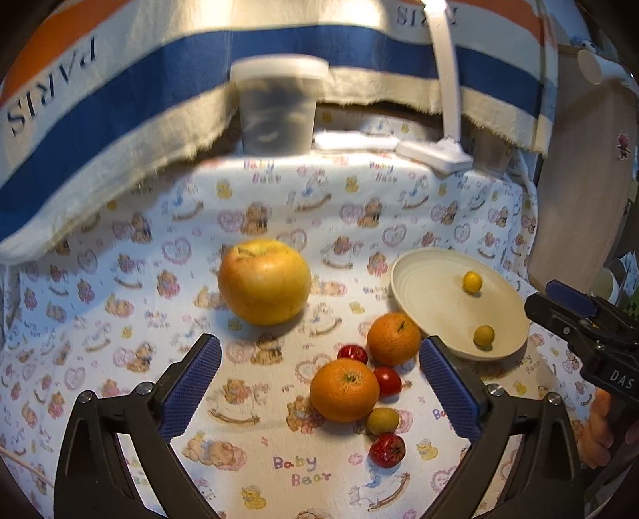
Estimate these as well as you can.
So is point <146, 223> further from the camera than 5 in, would you say?
Answer: yes
Distance of point <197, 302> from the lens? Round it.
Answer: Looking through the camera, point <197, 302> is about 10 in away.
I need to know: is point <305, 319> nearer the camera than point <464, 421> is?
Answer: no
Guess how far point <477, 311> is from the lens. Round it.
Answer: Measured from the camera, point <477, 311> is 10 in away.
